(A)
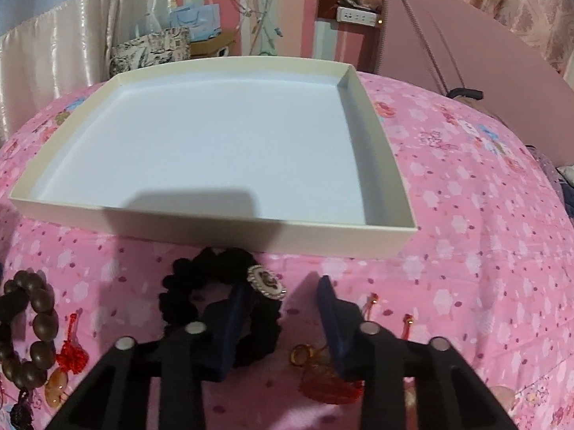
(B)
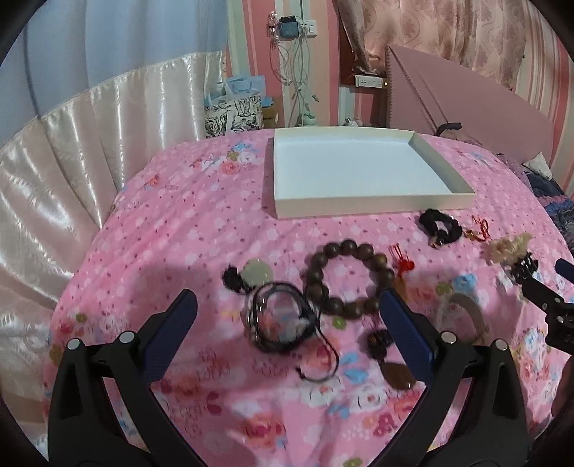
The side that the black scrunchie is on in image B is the right.
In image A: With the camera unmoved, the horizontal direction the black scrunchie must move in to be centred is right.
